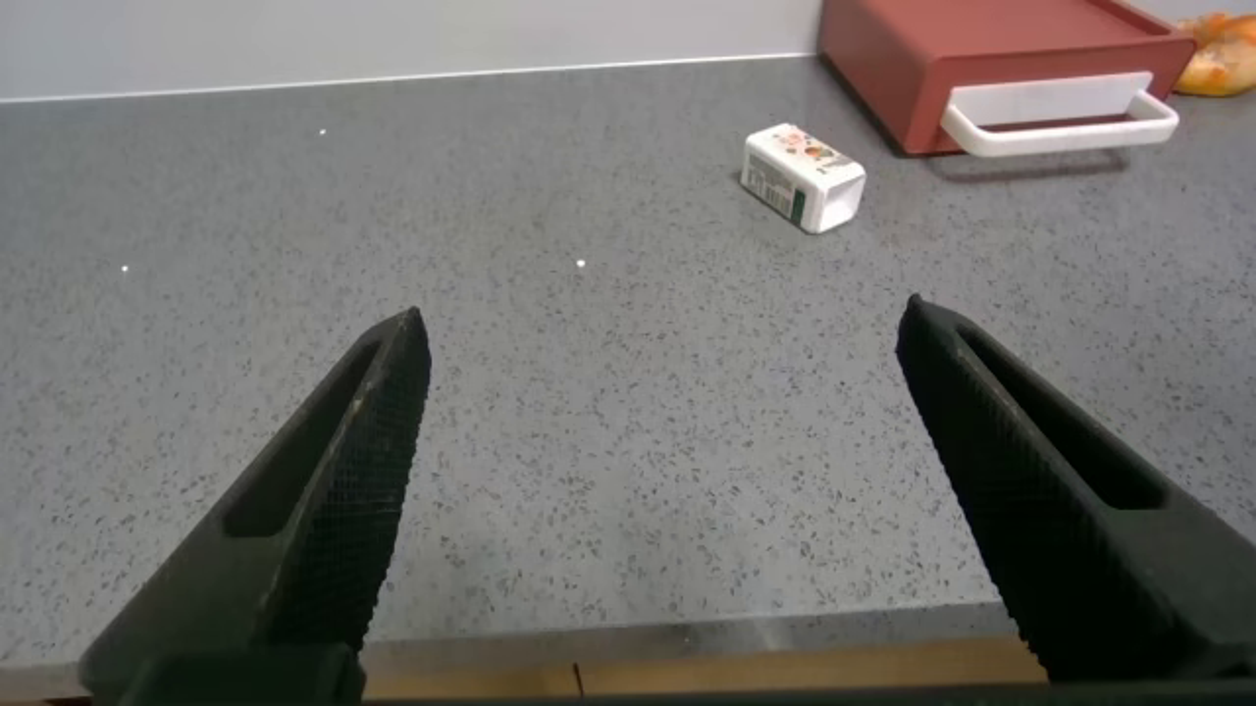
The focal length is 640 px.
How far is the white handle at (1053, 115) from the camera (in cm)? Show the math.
Physical size ≈ 15.6 cm
Opposite edges: (941, 125), (1166, 106)
Size in pixels = √((1166 − 941)² + (125 − 106)²) = 226 px
Depth = focal length × physical size / size in pixels = 640 × 15.6 / 226 = 44.2 cm
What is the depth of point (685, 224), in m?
0.45
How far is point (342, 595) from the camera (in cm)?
8.3
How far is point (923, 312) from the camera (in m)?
0.11
